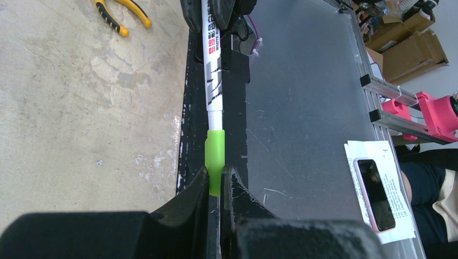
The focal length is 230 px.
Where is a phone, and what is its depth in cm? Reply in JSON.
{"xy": [377, 204], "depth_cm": 49.8}
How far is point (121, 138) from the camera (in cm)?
30.0
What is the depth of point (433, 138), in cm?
75.3
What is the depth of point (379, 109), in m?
0.62
